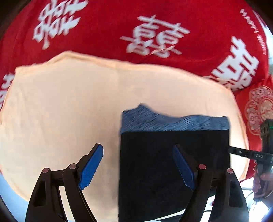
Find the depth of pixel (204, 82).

Depth: 14.2in.

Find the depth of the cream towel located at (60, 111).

Depth: 8.4in.

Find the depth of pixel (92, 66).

Depth: 11.2in.

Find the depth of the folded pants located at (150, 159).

Depth: 6.1in.

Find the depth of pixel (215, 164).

Depth: 6.4in.

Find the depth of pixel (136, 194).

Depth: 5.2in.

